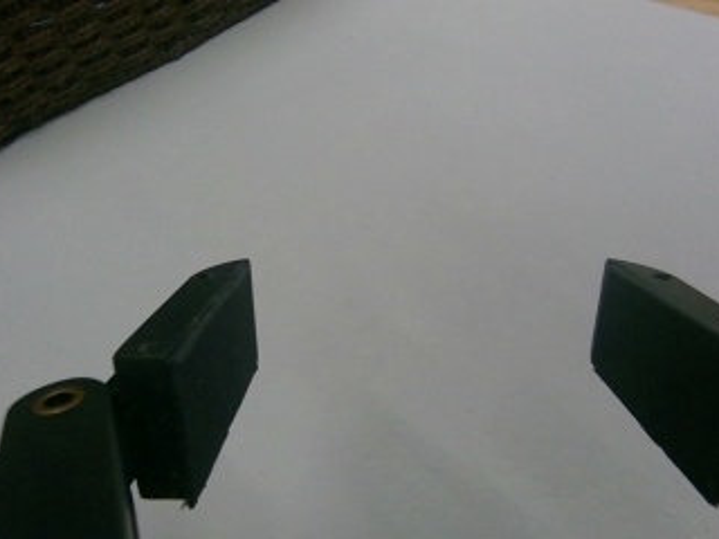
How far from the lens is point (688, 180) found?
0.227 metres

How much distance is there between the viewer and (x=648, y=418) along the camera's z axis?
8.3cm

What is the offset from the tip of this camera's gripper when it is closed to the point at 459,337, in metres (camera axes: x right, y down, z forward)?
(0.027, 0.021, 0.082)

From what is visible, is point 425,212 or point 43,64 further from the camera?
point 43,64

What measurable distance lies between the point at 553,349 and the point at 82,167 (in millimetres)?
272

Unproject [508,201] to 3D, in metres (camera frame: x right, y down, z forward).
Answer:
(0.072, -0.033, 0.234)

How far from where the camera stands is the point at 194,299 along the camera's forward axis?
0.271ft

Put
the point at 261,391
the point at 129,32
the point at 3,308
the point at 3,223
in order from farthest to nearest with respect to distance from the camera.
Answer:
the point at 129,32 → the point at 3,223 → the point at 3,308 → the point at 261,391

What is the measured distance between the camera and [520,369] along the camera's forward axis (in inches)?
7.21

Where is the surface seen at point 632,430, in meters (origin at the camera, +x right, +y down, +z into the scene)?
(0.094, 0.056, 0.164)

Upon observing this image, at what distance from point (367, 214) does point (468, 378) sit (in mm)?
96

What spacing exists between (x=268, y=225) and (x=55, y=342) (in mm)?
106

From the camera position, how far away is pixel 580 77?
28.4 cm

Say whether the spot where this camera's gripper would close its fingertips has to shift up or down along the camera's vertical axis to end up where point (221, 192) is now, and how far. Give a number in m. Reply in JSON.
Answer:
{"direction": "up", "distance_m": 0.047}

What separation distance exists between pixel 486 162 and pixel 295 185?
0.100 metres

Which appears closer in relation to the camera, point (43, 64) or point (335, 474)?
point (335, 474)

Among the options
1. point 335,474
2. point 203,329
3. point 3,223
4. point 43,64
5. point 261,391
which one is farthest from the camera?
point 43,64

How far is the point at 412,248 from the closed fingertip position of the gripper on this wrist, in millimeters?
114

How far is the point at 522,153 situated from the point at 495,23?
133 millimetres

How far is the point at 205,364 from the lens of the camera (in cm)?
7.6

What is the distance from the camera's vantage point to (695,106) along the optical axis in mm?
257

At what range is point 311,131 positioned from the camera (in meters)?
0.283

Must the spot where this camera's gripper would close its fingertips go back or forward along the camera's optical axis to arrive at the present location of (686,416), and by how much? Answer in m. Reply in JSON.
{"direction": "back", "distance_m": 0.038}

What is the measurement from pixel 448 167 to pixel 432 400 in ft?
0.414

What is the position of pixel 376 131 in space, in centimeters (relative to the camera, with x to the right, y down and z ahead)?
(1.0, -7.8, 27.6)

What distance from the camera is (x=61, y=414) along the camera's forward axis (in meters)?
0.063

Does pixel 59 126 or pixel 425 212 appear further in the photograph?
pixel 59 126
